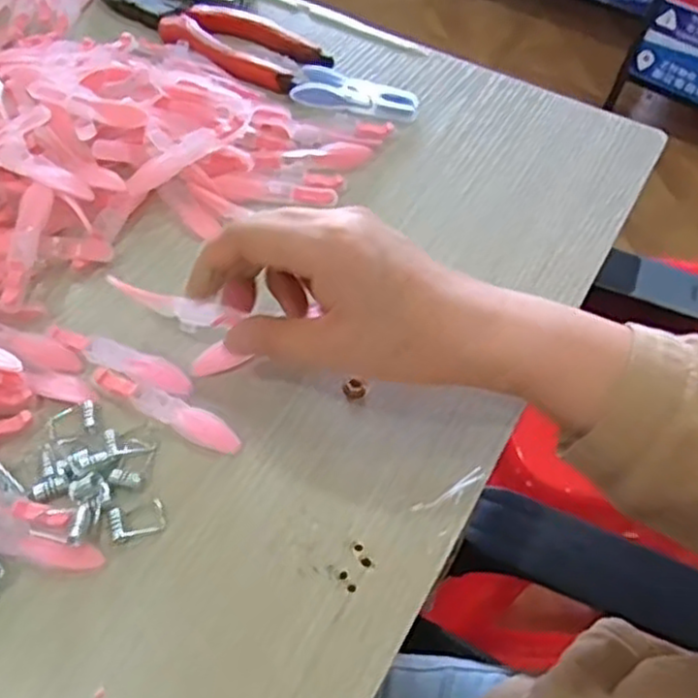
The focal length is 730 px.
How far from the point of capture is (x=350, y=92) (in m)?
0.46

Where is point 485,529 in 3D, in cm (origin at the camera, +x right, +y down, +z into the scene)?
(7.9, 10.6, 43.1)

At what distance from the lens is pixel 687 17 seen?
146.0cm

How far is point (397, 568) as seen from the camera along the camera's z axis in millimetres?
304

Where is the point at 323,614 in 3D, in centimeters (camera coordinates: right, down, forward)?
(-1.0, 10.6, 29.2)

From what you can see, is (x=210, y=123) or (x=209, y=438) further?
(x=210, y=123)

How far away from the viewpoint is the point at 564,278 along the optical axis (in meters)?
0.40

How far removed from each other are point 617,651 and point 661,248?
1.22 metres

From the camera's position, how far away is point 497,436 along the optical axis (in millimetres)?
344

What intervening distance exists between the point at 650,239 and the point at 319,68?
3.760ft

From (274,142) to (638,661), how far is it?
34.2 centimetres

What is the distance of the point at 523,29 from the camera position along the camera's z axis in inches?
69.51

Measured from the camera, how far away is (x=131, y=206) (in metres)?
0.40

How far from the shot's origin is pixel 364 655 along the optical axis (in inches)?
11.17

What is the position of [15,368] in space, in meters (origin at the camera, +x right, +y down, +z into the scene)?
(-0.152, 0.009, 0.329)

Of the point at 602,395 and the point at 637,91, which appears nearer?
the point at 602,395

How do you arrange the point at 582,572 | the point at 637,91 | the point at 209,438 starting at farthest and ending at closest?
the point at 637,91 > the point at 582,572 > the point at 209,438

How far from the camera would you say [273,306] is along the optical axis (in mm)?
346

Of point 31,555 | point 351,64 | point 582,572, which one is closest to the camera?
point 31,555

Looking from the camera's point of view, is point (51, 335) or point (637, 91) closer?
point (51, 335)

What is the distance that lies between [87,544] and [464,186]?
0.29m

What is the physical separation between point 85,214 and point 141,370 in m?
0.11

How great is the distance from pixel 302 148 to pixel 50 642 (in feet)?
0.97
